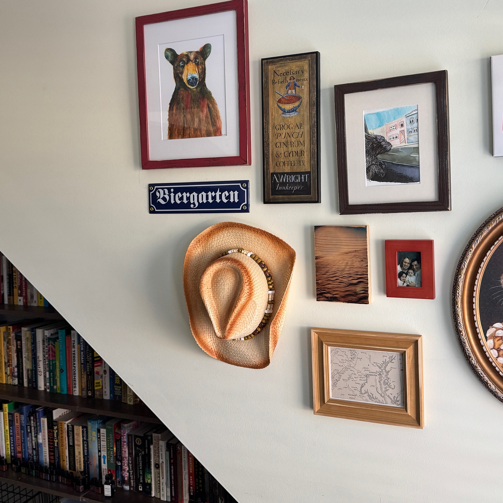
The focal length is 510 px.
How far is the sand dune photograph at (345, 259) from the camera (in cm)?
146.9
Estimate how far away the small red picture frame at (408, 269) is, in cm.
140.2
